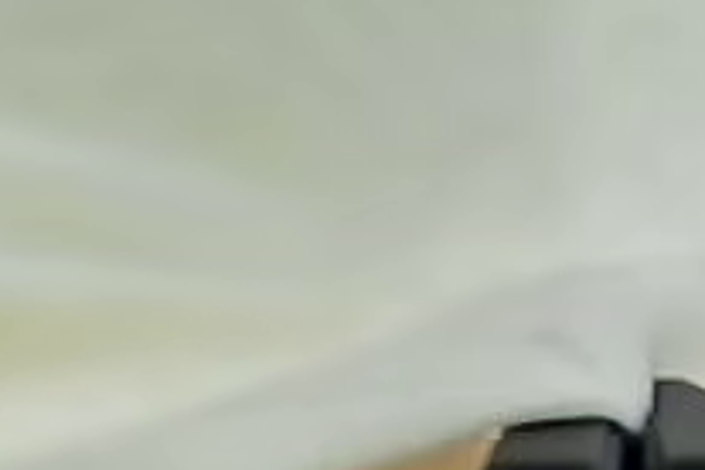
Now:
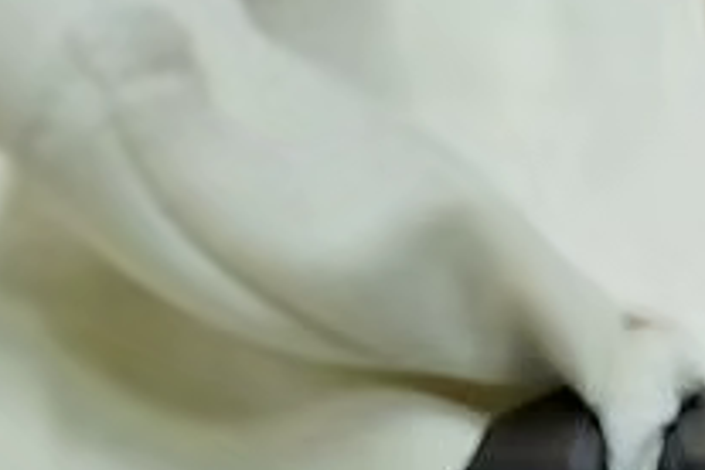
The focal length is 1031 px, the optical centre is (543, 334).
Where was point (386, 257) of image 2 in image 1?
moved
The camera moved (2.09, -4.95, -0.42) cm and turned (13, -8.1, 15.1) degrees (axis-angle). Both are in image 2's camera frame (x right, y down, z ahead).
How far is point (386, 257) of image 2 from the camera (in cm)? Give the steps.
Match in image 1: it moved, so can't triangulate
Depth ~ 8.9 cm
